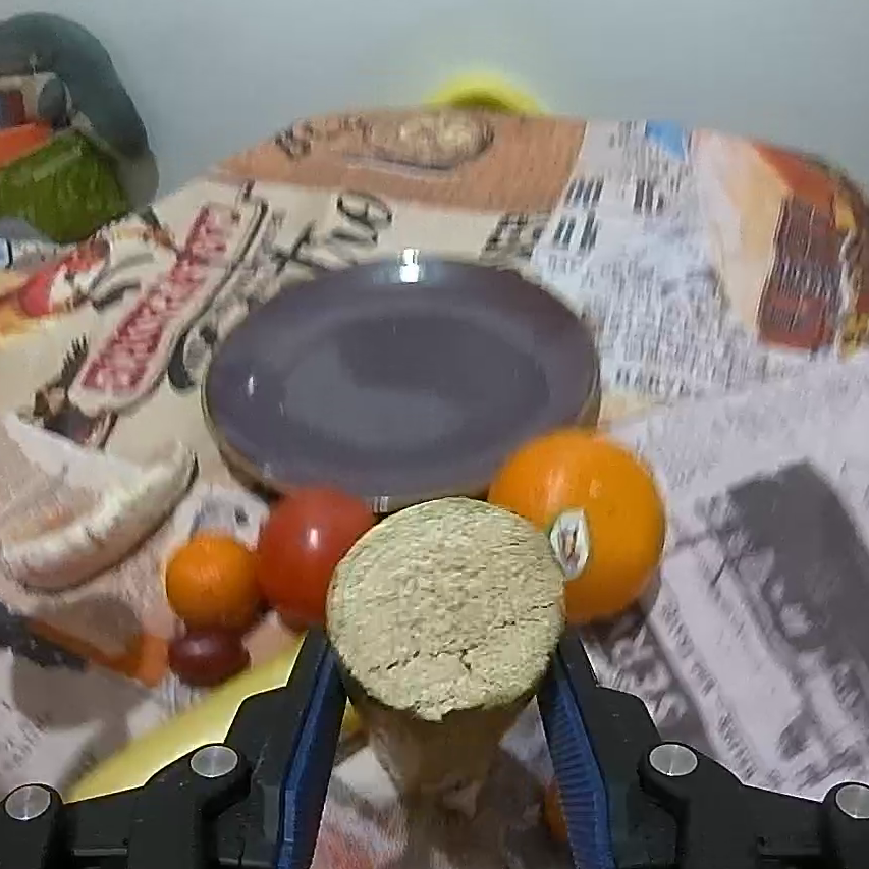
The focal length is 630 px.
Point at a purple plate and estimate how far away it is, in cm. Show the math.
Pixel: (388, 382)
Endpoints: (207, 418), (593, 344)
Apparent size = sqrt((593 - 207)^2 + (418 - 344)^2) = 393 px
True size ≈ 18.9 cm
Depth = focal length * true size / apparent size = 630 * 18.9 / 393 = 30.3 cm
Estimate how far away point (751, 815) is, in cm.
6.4
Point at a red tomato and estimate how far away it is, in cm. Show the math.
Pixel: (314, 525)
Endpoints: (276, 607), (335, 491)
Apparent size = sqrt((335 - 276)^2 + (607 - 491)^2) = 130 px
True size ≈ 4.5 cm
Depth = focal length * true size / apparent size = 630 * 4.5 / 130 = 21.8 cm
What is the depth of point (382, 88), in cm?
118.3
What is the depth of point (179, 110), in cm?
128.2
